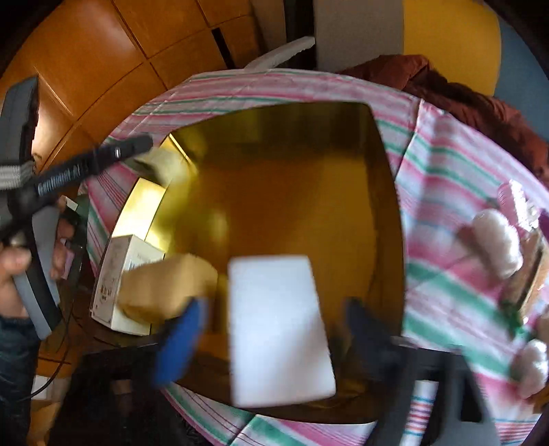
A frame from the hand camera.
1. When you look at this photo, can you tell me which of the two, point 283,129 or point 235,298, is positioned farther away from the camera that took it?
point 283,129
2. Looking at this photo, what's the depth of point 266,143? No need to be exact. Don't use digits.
twenty-six centimetres
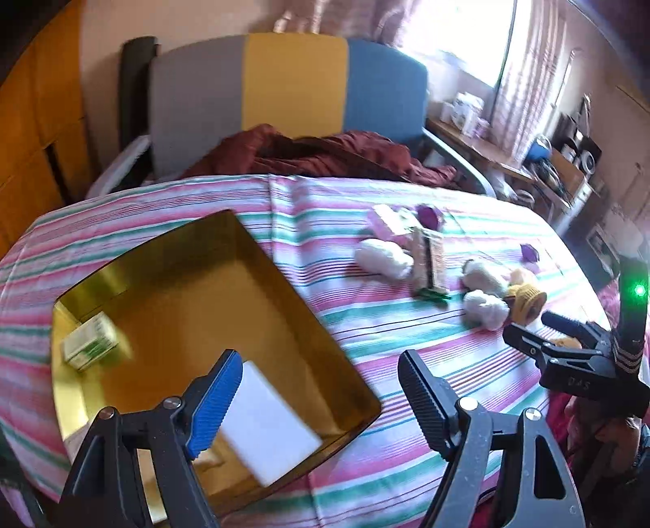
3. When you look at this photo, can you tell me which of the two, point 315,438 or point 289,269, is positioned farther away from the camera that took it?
point 289,269
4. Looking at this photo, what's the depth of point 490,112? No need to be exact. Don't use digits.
one hundred two centimetres
